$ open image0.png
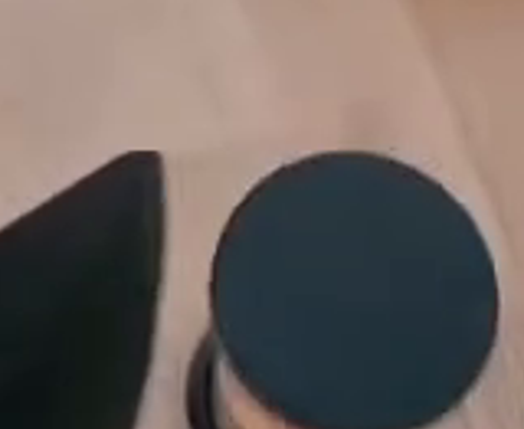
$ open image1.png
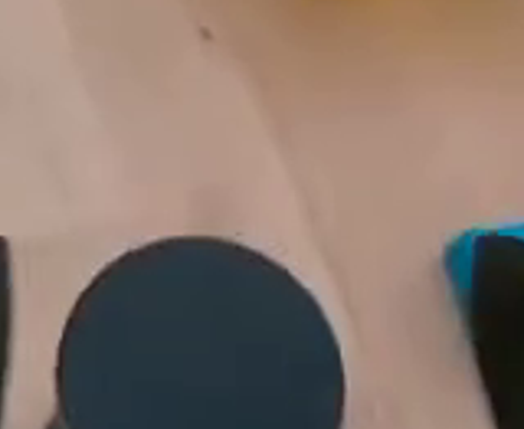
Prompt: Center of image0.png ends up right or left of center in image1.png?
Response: left

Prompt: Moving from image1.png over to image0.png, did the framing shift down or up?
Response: down

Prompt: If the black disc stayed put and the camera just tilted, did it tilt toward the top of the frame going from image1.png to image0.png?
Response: no

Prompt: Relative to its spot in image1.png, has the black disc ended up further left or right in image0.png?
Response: right

